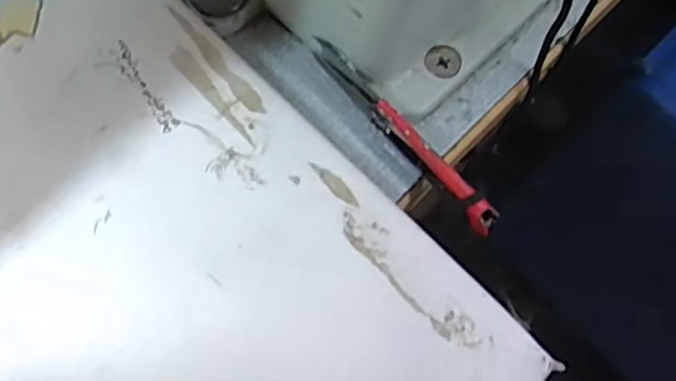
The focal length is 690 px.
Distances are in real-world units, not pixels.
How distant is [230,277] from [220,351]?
28 mm

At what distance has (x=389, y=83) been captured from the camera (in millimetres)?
291

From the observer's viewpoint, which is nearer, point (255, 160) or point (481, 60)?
point (255, 160)

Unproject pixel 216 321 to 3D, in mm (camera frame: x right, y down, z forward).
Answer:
(-45, 49, 257)

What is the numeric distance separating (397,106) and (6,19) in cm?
16.7

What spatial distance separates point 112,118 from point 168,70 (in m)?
0.030

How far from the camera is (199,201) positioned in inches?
10.64

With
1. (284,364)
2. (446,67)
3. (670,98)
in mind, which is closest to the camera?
(284,364)

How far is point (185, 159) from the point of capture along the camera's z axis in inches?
10.82

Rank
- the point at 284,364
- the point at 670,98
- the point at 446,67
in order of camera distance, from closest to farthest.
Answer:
1. the point at 284,364
2. the point at 446,67
3. the point at 670,98

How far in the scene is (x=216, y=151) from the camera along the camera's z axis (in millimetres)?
276

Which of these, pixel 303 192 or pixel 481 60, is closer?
pixel 303 192

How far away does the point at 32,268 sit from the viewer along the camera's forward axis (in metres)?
0.259

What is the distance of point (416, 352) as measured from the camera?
25.4cm

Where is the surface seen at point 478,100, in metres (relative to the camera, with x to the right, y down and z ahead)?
(0.063, -0.040, 0.308)

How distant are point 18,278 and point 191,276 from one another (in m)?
0.063

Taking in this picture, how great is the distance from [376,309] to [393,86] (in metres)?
0.095

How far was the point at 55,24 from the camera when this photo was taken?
11.40 inches

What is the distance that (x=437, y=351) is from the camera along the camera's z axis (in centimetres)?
25.4

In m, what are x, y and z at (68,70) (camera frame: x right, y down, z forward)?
(-0.111, -0.050, 0.284)

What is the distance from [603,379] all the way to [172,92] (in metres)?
0.847

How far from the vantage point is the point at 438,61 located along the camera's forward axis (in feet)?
0.985

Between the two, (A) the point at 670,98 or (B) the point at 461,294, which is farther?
(A) the point at 670,98
